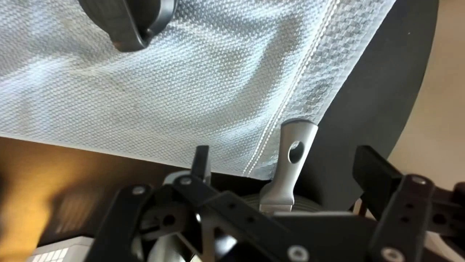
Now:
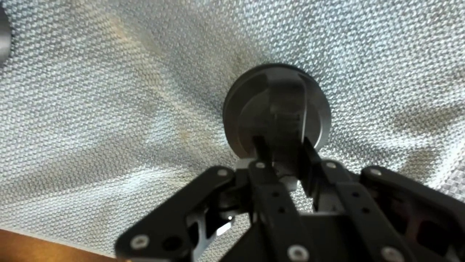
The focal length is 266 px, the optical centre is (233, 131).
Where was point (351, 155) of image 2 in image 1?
[221, 29]
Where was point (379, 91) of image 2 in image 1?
out of view
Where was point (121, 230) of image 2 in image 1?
[47, 120]
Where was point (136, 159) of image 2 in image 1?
[28, 51]
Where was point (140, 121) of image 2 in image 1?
[18, 13]
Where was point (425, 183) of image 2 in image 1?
[296, 51]
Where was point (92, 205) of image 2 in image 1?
[11, 99]
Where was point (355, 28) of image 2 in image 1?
out of view
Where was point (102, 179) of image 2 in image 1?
[6, 73]
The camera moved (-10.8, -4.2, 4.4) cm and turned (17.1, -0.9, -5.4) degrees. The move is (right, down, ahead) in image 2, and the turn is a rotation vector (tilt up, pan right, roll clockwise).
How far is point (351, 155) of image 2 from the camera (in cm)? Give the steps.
Match in image 1: (221, 29)
Lens distortion: small
Corrected for the turn = (221, 29) rotated by (-17.1, 0.9, 5.4) degrees = (231, 112)
Disparity in x = 231 - 351 = -120 px
Pixels from centre = 231 - 233 = -2 px
Depth = (focal length * move right - pixels from centre * move ahead) / disparity = (266 * (-10.8) - (-2) * 4.4) / (-120) = (-2872.8 - (-8.8)) / (-120) = -2864 / (-120) = 23.9 cm
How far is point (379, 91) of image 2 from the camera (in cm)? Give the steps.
Match in image 1: out of view, so can't triangulate
Estimated depth: about 22.7 cm
